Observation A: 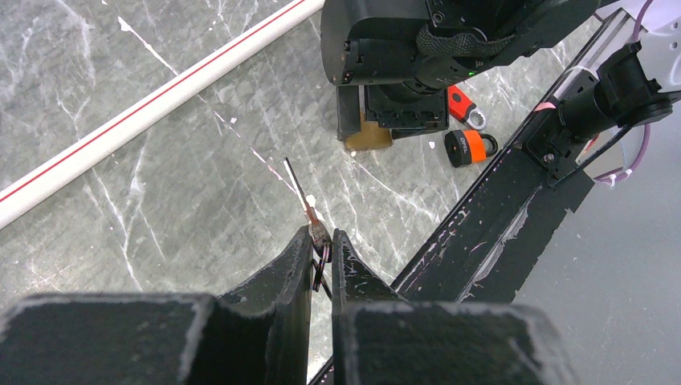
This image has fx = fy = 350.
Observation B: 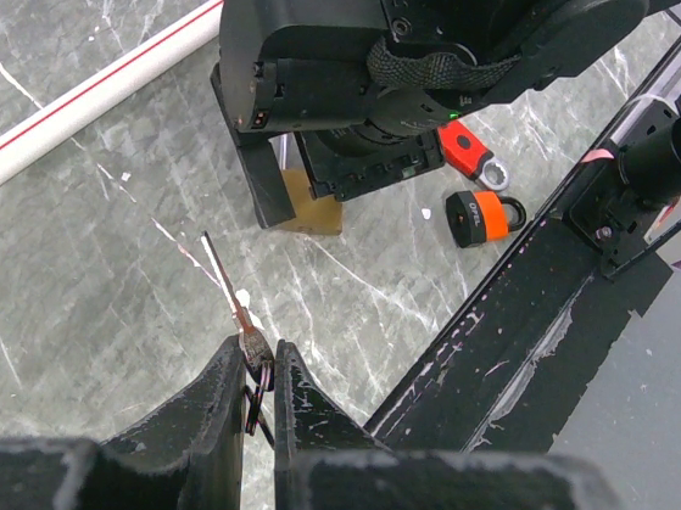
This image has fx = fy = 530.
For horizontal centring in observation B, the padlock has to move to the left.
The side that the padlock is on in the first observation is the right.
